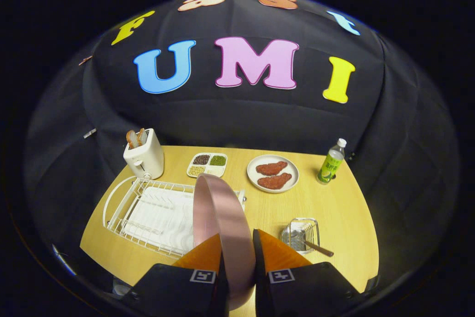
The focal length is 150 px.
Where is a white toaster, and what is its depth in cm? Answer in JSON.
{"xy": [145, 156], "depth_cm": 46.1}
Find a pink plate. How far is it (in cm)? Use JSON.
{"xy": [222, 215], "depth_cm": 10.4}
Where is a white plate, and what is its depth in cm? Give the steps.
Pixel: (273, 173)
Edge pixels: (247, 173), (298, 173)
Apparent size = 298 − 247 = 51 px
Physical size ≈ 20.2 cm
Depth = focal length × physical size ÷ apparent size = 150 × 20.2 ÷ 51 = 59.4 cm
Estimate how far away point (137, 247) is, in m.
0.322
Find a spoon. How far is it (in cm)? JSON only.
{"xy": [316, 247], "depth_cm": 25.9}
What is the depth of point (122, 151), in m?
0.787
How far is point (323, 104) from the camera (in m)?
0.603
